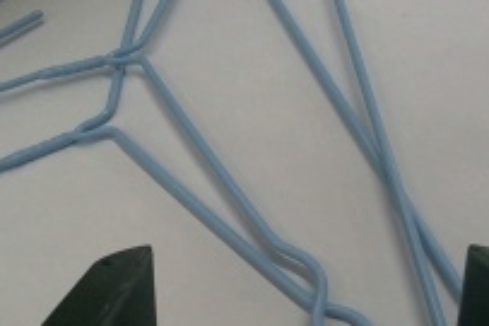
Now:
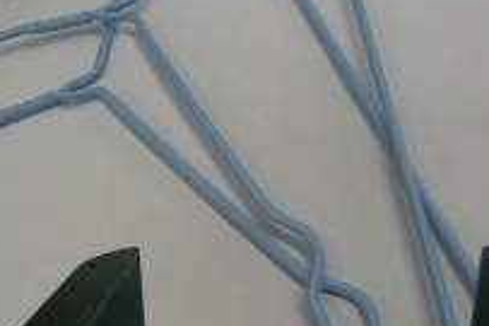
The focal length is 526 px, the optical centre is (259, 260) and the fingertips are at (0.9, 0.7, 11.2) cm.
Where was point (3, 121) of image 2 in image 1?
[21, 161]
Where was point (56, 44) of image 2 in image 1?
[70, 87]
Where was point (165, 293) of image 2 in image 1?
[176, 320]
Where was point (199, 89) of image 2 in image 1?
[205, 127]
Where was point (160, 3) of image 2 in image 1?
[166, 46]
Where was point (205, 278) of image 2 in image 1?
[215, 305]
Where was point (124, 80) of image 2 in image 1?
[134, 120]
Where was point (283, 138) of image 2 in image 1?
[284, 171]
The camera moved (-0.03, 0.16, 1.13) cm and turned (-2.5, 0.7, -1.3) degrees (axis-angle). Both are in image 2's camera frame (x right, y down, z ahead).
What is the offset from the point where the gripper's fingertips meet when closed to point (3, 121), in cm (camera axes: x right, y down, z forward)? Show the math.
Same point in image 1: (21, 161)
Lens distortion: small
Corrected for the turn = (21, 161) rotated by (2.5, -0.7, 1.3) degrees = (14, 131)
Shift in x = 14 - 3 = 11 px
Pixels from centre = 14 - 259 = -245 px
Depth = (focal length * move right - pixels from centre * move ahead) / shift = (526 * (-0.03) - (-245) * 1.13) / 11 = (-15.78 - (-276.85)) / 11 = 261.07 / 11 = 23.7 cm
Right of the camera = (x - centre x) * depth / focal length = (3 - 259) * 23.7 / 526 = -11.5 cm
Down from the camera = (y - centre y) * depth / focal length = (121 - 260) * 23.7 / 526 = -6.3 cm
From the fingertips = (right, down, depth) - fingertips = (-11.5, -6.3, 23.7) - (0.9, 0.7, 11.2) = (-12.4, -7.0, 12.5) cm
Between the fingers? no
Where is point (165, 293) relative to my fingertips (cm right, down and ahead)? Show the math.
Same point in image 1: (176, 320)
Lens distortion: small
Corrected for the turn = (176, 320) rotated by (2.5, -0.7, 1.3) degrees = (169, 295)
Shift in x = 169 - 165 = 4 px, too small to triangulate
Depth ~ 18.5 cm
Right of the camera = (x - centre x) * depth / focal length = (165 - 259) * 18.5 / 526 = -3.3 cm
Down from the camera = (y - centre y) * depth / focal length = (293 - 260) * 18.5 / 526 = 1.2 cm
From the fingertips = (right, down, depth) - fingertips = (-3.3, 1.2, 18.5) - (0.9, 0.7, 11.2) = (-4.2, 0.5, 7.3) cm
Between the fingers? no
